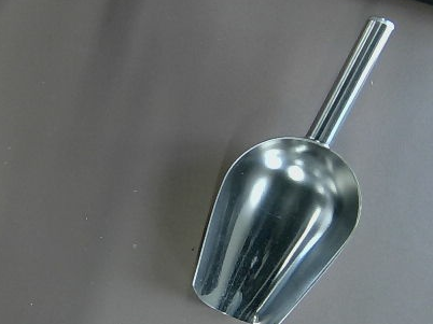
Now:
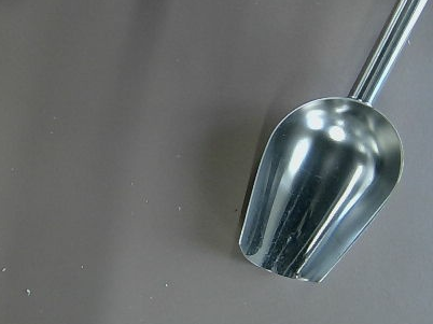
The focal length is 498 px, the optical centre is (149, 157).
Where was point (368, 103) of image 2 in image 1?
[326, 145]
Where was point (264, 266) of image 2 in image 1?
[220, 308]
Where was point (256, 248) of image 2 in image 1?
[212, 289]
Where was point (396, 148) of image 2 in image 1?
[354, 190]
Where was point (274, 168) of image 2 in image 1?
[230, 207]
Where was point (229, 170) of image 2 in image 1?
[187, 207]
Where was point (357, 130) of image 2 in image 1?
[316, 171]
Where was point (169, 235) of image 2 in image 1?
[123, 273]
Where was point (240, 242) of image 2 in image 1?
[194, 284]
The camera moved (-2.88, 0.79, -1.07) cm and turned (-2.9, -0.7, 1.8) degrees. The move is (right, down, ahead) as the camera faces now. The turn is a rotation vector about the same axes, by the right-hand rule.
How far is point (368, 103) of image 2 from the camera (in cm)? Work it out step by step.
Same point in image 1: (326, 145)
Lens distortion: small
Without the rotation = (326, 145) rotated by (2.9, 0.7, -1.8) degrees = (333, 114)
Disparity in x = 333 - 368 = -35 px
Pixels from centre = 333 - 149 = 184 px
Depth = (focal length * move right - pixels from centre * move ahead) / disparity = (498 * (-2.88) - 184 * (-1.07)) / (-35) = (-1434.24 - (-196.88)) / (-35) = -1237.36 / (-35) = 35.4 cm
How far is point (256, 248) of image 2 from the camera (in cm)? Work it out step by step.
Same point in image 1: (212, 289)
Lens distortion: small
Without the rotation = (212, 289) rotated by (2.9, 0.7, -1.8) degrees = (221, 260)
Disparity in x = 221 - 256 = -35 px
Pixels from centre = 221 - 149 = 72 px
Depth = (focal length * move right - pixels from centre * move ahead) / disparity = (498 * (-2.88) - 72 * (-1.07)) / (-35) = (-1434.24 - (-77.04)) / (-35) = -1357.2 / (-35) = 38.8 cm
